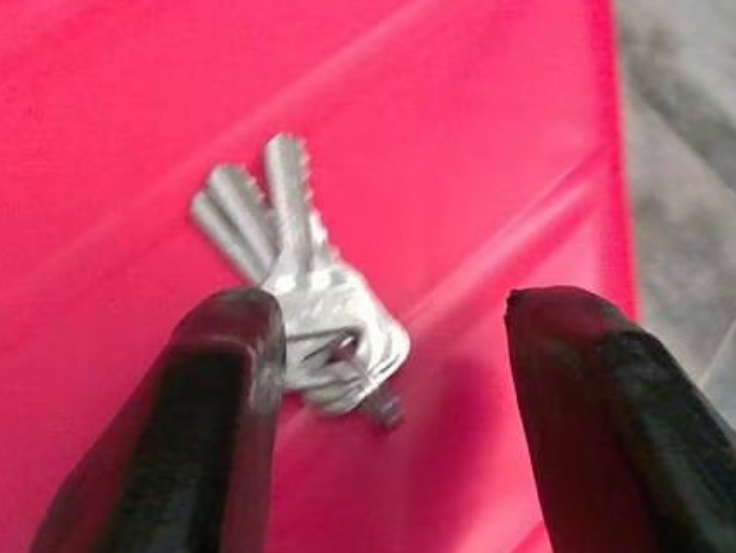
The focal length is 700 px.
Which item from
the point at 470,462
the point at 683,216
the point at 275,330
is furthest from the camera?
the point at 683,216

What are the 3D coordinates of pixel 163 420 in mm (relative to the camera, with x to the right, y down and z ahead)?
(-18, 13, 62)

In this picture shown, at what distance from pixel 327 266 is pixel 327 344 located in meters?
0.013

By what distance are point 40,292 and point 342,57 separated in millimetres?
71

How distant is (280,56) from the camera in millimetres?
134

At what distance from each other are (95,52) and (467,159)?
0.240 ft

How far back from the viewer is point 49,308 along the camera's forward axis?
119 millimetres

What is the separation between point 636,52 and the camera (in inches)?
27.73

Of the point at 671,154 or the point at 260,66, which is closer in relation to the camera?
the point at 260,66

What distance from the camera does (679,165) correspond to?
2.158 feet

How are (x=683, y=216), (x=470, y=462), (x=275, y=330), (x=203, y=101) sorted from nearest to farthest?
1. (x=275, y=330)
2. (x=470, y=462)
3. (x=203, y=101)
4. (x=683, y=216)

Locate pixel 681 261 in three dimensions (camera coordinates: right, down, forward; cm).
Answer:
(28.5, -1.3, 62.5)

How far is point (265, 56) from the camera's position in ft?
0.440

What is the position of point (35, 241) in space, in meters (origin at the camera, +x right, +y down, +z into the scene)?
(-0.058, -0.006, 0.122)

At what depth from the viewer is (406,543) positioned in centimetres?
10.9

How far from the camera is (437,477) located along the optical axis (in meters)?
0.109

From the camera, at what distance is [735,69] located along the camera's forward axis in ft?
2.326

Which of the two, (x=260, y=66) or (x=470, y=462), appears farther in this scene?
(x=260, y=66)

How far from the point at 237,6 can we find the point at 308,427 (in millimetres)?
84

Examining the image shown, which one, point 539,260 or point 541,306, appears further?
point 539,260

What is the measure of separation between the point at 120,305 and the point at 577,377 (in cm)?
8.1

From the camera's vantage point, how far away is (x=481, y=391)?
0.370 ft
